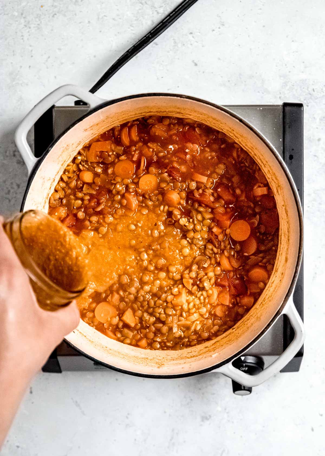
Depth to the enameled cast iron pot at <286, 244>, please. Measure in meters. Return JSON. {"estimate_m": 0.619}
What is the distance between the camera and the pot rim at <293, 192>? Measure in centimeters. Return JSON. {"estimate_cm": 58.0}
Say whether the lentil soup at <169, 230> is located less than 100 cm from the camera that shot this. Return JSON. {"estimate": true}
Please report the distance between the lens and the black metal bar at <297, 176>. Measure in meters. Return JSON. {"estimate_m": 0.630}
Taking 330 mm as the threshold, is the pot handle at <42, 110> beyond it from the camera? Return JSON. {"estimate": true}
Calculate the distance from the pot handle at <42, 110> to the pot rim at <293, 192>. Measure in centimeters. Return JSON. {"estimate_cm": 24.9}
